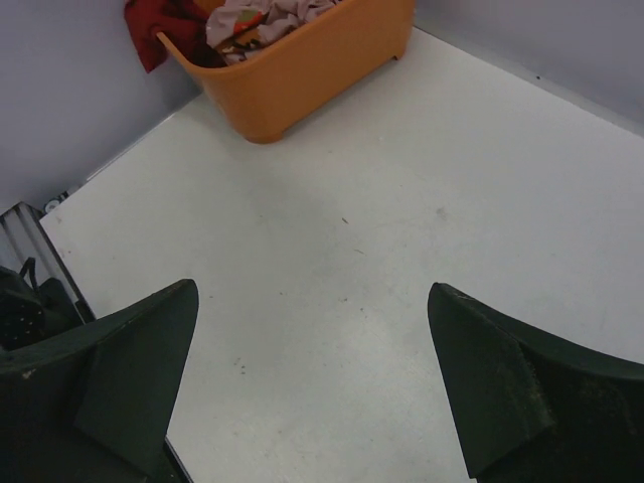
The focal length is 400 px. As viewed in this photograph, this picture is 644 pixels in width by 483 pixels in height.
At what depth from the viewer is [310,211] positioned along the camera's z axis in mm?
566

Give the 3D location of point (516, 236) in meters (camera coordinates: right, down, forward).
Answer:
(0.245, -0.004, 0.491)

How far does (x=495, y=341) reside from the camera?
93 mm

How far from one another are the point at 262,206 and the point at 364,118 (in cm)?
21.4

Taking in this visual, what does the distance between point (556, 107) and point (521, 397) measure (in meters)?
0.610

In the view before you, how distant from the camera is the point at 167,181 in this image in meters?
0.645

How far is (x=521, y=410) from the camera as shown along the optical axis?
82mm

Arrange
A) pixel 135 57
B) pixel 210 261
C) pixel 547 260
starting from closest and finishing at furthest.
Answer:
pixel 547 260, pixel 210 261, pixel 135 57

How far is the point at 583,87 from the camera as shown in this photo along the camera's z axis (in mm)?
573

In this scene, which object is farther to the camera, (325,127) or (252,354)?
(325,127)

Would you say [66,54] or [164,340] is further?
[66,54]

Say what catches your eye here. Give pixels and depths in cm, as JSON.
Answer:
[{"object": "orange basket", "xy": [303, 70], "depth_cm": 54.0}]

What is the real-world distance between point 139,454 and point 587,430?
100 mm

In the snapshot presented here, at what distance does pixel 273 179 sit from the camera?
0.603m

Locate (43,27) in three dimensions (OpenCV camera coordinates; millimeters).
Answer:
(-391, -301, 554)

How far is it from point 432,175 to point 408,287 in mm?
169

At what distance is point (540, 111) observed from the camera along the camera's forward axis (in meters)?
0.566

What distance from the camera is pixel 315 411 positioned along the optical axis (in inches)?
17.56
